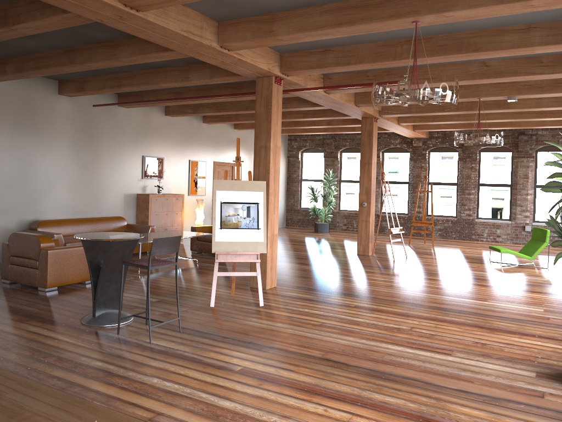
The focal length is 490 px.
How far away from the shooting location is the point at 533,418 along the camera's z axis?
10.8 ft

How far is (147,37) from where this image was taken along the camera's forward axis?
5.30 m

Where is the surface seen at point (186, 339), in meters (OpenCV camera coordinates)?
(-0.92, 1.46, 4.72)

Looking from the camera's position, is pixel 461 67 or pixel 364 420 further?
pixel 461 67

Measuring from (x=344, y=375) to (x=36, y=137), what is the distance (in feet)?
24.9

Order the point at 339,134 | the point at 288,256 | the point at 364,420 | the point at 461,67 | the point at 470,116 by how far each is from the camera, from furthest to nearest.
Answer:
the point at 339,134 → the point at 470,116 → the point at 288,256 → the point at 461,67 → the point at 364,420

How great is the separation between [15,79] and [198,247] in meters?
4.63

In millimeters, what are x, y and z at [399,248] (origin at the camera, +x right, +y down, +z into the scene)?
(3026, 1523, 12438)

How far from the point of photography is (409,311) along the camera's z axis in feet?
19.8

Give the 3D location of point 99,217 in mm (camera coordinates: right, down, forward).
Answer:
(-3732, 604, 10004)

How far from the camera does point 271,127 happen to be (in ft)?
23.0

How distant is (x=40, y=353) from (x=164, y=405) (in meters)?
1.57

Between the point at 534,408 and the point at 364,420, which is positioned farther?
the point at 534,408

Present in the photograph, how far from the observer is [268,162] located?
23.0ft

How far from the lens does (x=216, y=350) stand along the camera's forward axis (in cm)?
444

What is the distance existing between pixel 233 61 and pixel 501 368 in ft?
14.8

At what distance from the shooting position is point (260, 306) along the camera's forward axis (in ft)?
19.8

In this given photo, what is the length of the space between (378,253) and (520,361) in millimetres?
6987

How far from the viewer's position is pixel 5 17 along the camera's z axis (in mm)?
5246

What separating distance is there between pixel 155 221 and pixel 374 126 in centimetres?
542

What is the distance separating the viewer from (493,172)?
14.2m

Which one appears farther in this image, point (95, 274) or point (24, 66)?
point (24, 66)

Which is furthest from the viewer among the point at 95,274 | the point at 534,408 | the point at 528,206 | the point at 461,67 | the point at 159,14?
the point at 528,206
